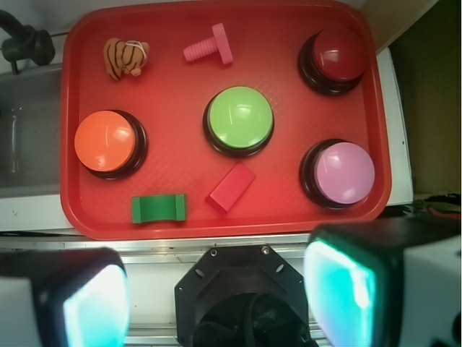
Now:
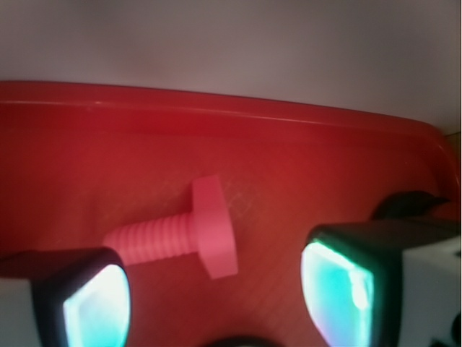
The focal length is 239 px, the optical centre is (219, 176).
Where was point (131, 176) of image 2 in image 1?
[198, 33]
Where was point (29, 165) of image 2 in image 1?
[161, 33]
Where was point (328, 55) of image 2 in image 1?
out of view
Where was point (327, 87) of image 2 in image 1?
out of view
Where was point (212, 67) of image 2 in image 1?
out of view
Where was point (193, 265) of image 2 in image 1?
[223, 64]
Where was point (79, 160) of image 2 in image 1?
[179, 29]
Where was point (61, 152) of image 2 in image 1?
[172, 27]
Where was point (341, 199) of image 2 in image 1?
[292, 39]
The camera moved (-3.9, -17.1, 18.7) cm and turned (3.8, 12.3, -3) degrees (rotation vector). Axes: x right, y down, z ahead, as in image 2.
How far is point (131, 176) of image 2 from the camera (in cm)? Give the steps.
Same point in image 1: (198, 33)
Lens distortion: small
With the camera's turn undone = (198, 33) rotated by (-3.8, -12.3, 3) degrees = (154, 47)
Disparity in y = 47 - 176 = -129 px
Pixels from centre = 47 - 176 = -129 px
Depth = (focal length · move down - pixels from centre · move ahead) / disparity = (239 · (-17.1) - (-129) · 18.7) / (-129) = (-4086.9 - (-2412.3)) / (-129) = -1674.6 / (-129) = 13.0 cm
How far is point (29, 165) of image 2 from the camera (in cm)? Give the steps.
Same point in image 1: (161, 33)
Lens distortion: too large to triangulate
Depth ≈ 11.1 cm
